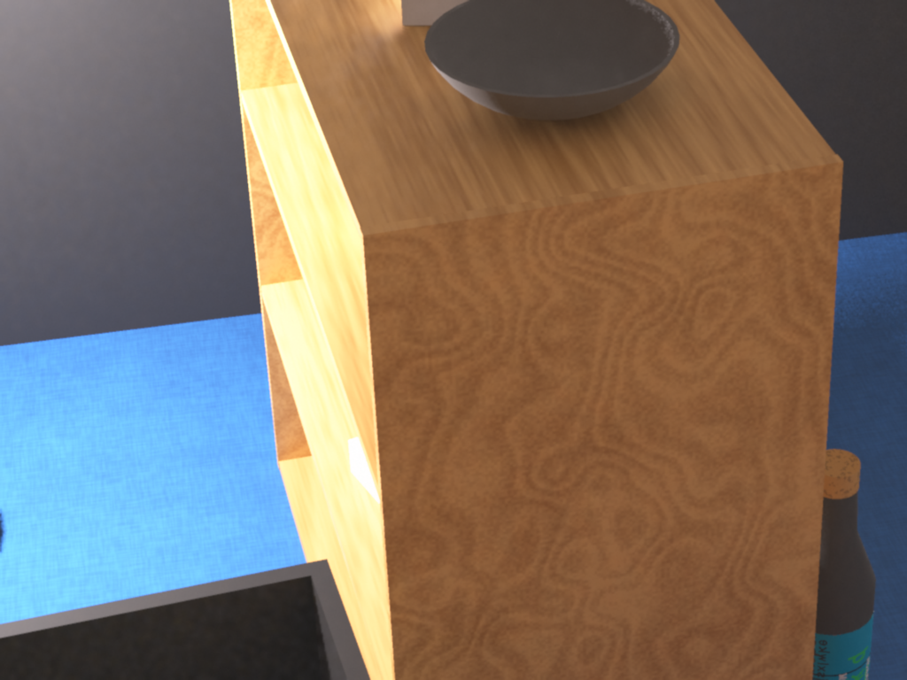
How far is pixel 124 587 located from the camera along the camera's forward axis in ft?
5.689

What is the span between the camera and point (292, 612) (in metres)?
1.480

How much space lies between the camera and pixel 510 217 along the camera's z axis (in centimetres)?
117.0

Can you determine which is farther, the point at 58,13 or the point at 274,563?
the point at 58,13

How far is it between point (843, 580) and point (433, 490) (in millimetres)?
344

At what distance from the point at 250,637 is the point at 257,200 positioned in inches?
14.87

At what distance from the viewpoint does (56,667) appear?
1.453 meters

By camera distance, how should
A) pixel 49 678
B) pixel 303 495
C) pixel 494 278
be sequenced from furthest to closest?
pixel 303 495, pixel 49 678, pixel 494 278

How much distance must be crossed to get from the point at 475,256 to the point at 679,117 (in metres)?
0.154

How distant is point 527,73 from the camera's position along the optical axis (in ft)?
4.236

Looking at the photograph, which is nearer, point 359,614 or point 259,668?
point 259,668

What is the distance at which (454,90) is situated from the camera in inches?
50.60

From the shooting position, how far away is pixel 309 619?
1.487m

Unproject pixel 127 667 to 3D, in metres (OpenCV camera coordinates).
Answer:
(-0.208, 0.210, 1.468)

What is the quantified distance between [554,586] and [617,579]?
0.038m

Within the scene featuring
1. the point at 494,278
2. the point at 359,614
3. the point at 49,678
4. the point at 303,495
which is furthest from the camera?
the point at 303,495

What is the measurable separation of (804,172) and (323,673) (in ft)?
1.655

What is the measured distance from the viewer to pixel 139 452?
1879mm

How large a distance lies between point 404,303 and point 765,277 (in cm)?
19.8

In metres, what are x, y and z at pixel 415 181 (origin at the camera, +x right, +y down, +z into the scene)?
(-0.020, -0.083, 1.200)

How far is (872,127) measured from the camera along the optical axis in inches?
80.85

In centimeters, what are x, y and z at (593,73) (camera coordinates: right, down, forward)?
(7.8, -14.9, 128.7)

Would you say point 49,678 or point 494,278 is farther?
point 49,678
